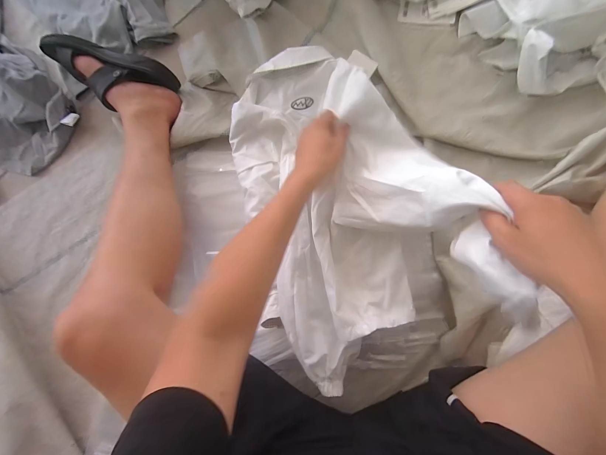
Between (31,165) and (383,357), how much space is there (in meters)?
0.932

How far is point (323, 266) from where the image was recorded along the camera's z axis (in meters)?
0.485

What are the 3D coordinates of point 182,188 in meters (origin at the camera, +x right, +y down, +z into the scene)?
(-0.276, -0.088, 0.644)

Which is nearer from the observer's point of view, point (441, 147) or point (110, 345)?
point (110, 345)

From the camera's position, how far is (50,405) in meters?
0.569

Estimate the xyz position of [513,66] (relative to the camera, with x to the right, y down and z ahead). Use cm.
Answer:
(43.1, -33.0, 57.5)

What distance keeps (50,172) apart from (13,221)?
14.9 cm

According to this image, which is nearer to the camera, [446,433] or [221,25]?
[446,433]

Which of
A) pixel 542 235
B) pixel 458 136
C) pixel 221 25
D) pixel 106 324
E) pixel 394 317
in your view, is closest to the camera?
pixel 542 235

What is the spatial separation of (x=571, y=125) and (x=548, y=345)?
0.438 metres

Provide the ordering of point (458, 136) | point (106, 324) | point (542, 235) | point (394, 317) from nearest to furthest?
point (542, 235) → point (106, 324) → point (394, 317) → point (458, 136)

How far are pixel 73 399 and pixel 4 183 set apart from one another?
21.50 inches

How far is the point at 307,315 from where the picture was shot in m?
0.488

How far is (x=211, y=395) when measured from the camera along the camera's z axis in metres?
0.249

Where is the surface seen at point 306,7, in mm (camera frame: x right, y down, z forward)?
(7, -511, 654)

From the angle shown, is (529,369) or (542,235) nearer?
(542,235)

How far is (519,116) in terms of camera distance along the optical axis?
0.576 meters

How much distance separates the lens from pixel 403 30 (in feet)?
2.024

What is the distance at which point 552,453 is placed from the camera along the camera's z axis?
362mm

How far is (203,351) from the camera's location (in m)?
0.266

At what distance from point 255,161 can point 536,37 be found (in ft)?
1.886

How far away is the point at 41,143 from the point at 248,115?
1.802 feet

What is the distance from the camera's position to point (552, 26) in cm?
52.3
